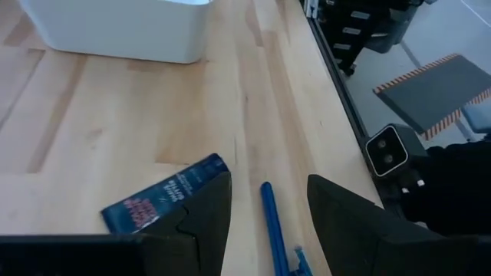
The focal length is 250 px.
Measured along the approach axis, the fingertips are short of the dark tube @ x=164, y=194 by 7 centimeters.
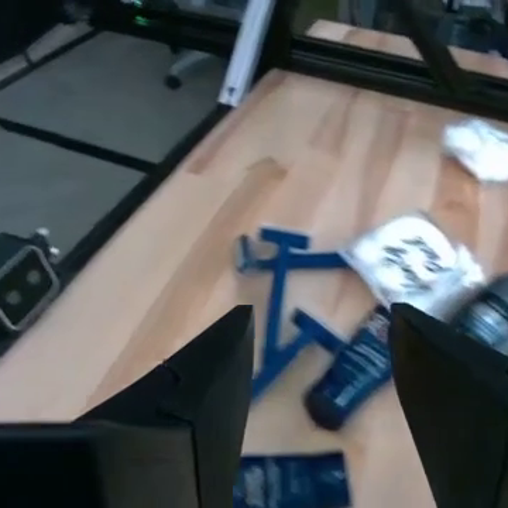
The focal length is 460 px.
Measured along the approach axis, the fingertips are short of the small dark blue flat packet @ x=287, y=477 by 9 centimeters.
